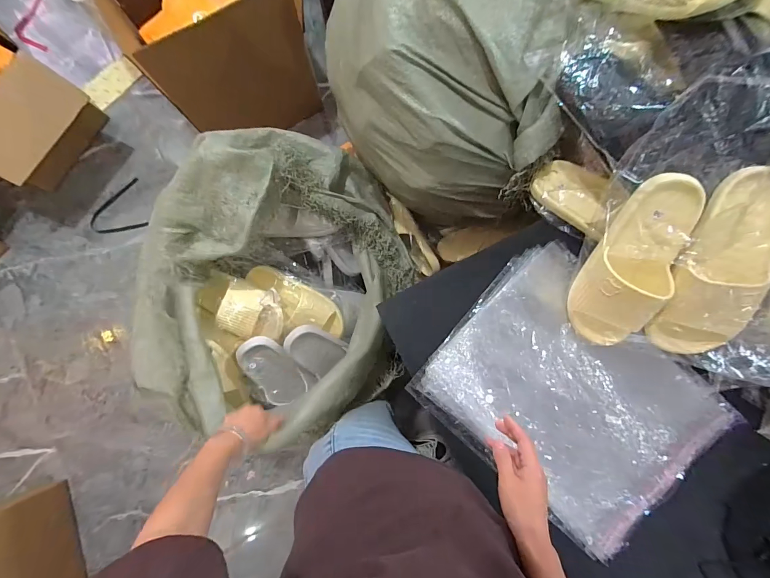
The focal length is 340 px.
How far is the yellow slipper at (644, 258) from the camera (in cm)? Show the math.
Opposite edges: (693, 177), (589, 341)
Physical span across the view ≈ 27.1 cm
Span in pixels = √((693 - 589)² + (341 - 177)²) = 194 px
Distance from the camera = focal length × physical span / span in pixels = 340 × 27.1 / 194 = 47.5 cm
